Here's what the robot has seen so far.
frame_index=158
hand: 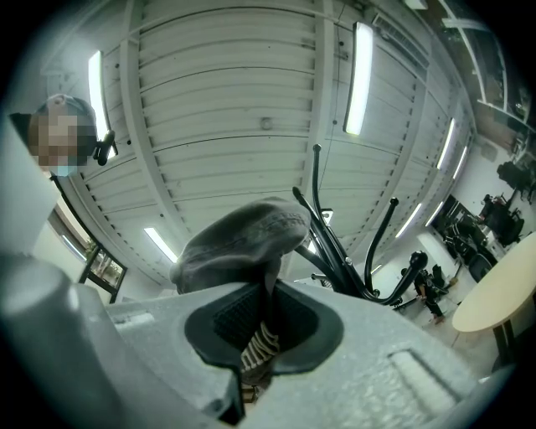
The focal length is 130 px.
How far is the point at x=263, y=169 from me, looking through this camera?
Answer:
about 1.54 metres
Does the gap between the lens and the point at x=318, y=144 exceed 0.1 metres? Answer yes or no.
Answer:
yes
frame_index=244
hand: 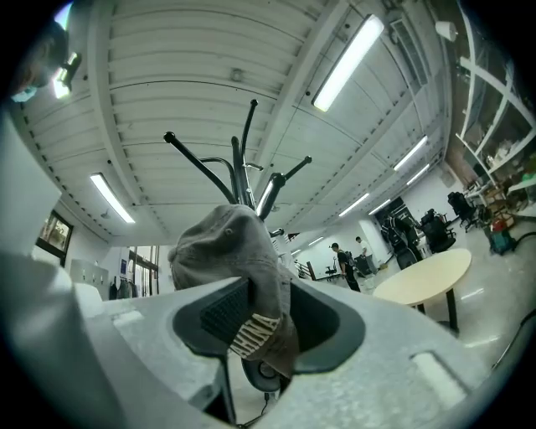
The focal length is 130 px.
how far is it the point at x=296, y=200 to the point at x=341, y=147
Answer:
about 1.66 metres
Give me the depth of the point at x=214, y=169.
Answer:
about 1.82 metres
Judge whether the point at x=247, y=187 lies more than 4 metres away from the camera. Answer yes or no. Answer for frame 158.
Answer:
no
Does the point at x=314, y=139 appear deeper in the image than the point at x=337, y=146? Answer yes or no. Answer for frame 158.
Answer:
no
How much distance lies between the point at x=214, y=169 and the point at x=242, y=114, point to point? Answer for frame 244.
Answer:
about 0.91 metres
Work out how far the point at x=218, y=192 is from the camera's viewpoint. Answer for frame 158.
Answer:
about 1.64 metres
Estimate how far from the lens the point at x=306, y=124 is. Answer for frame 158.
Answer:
about 1.24 metres
